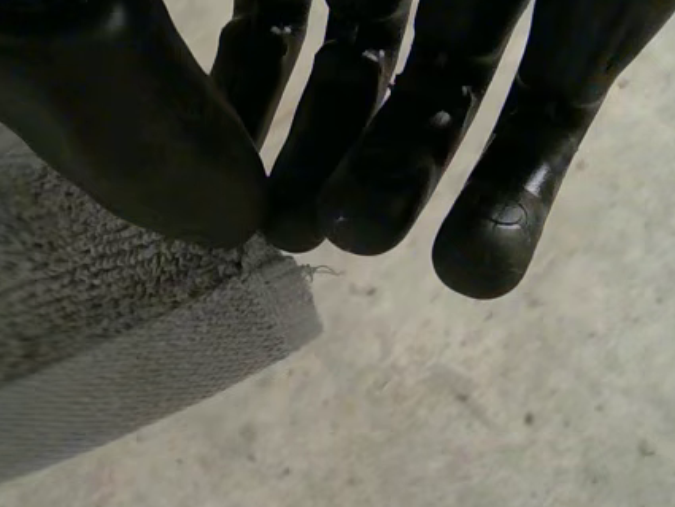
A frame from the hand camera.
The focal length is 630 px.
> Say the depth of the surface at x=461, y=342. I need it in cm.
approximately 57.5 cm
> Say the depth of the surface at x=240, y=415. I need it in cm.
approximately 52.9 cm
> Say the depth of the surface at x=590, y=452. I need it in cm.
approximately 55.5 cm
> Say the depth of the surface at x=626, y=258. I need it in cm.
approximately 62.0 cm
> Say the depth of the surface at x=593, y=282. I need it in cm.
approximately 60.8 cm
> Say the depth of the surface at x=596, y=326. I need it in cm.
approximately 59.4 cm
